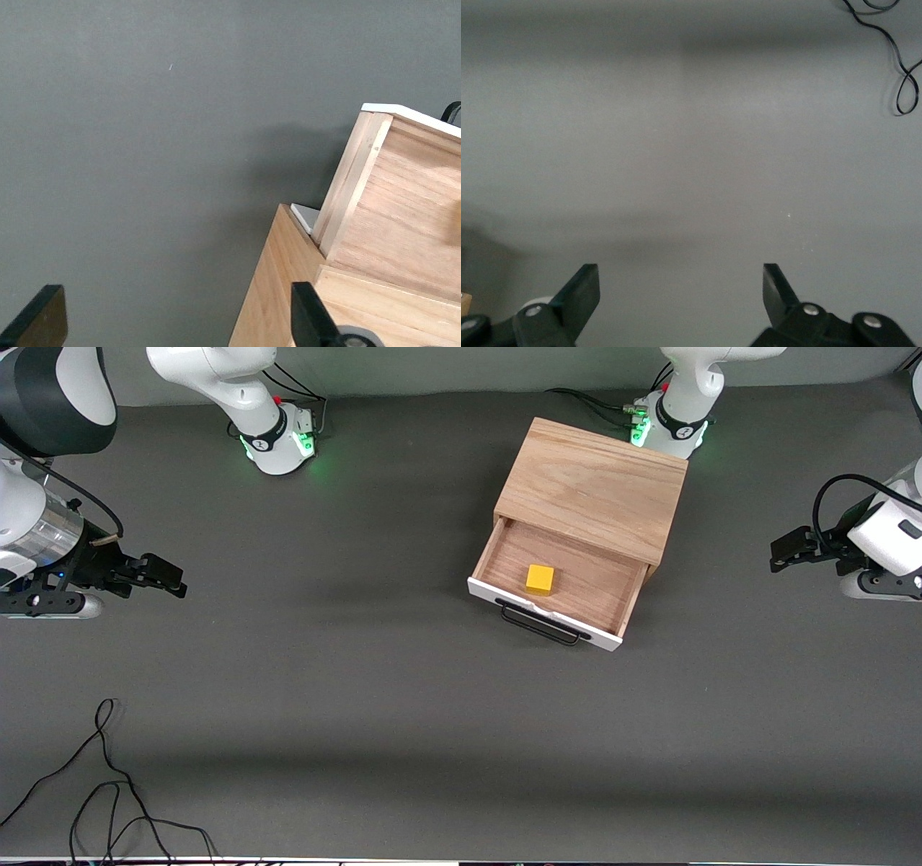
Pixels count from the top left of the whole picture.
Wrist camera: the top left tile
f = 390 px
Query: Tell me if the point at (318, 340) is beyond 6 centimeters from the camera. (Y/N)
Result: Y.
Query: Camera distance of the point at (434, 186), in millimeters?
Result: 468
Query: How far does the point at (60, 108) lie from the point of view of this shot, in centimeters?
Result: 52.9
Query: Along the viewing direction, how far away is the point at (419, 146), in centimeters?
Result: 45.1
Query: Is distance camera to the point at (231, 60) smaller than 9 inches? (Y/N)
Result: N.
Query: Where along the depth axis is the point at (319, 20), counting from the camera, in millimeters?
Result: 527
